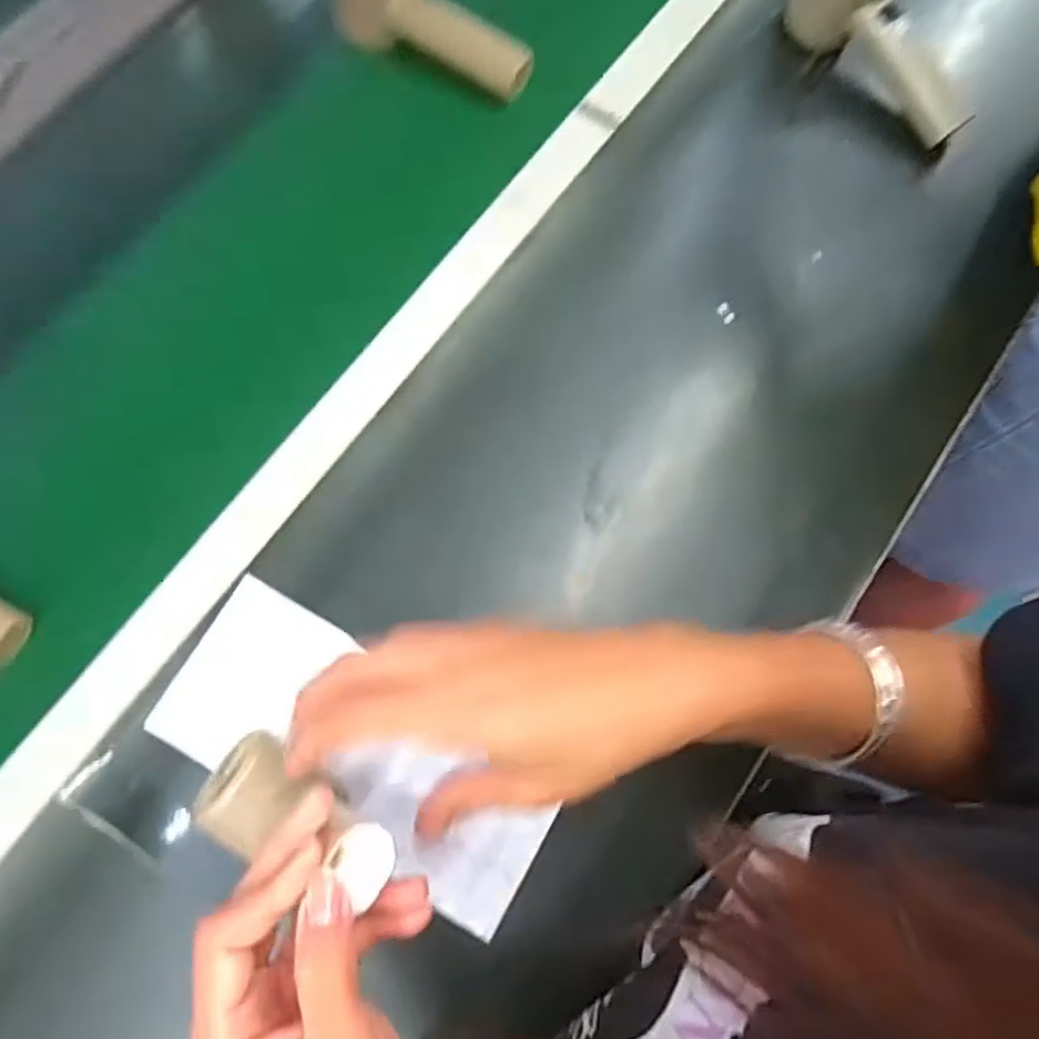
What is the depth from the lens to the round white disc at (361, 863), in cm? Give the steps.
Edges: (360, 821), (360, 916)
Real span parallel to the image plane ≈ 3.3 cm
Span in pixels = 916 - 821 = 95 px
Focal length ≈ 740 px
Depth = focal length × real span / span in pixels = 740 × 3.3 / 95 = 25.7 cm
